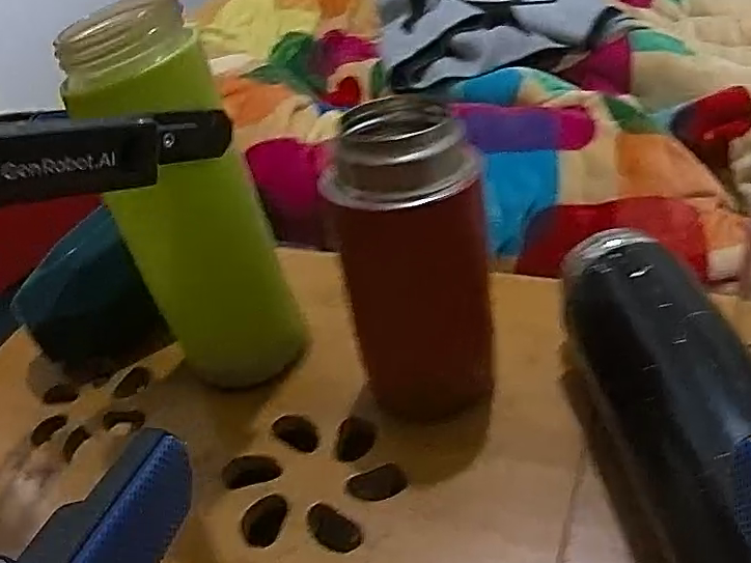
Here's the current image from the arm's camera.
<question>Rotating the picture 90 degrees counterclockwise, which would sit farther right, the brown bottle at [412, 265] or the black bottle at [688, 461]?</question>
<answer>The black bottle</answer>
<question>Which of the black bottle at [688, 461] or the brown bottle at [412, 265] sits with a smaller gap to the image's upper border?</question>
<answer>The brown bottle</answer>
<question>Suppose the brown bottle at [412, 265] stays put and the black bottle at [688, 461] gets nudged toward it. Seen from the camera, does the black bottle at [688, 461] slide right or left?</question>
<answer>Left</answer>
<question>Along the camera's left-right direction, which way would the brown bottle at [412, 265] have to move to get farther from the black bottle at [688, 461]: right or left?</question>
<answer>Left</answer>
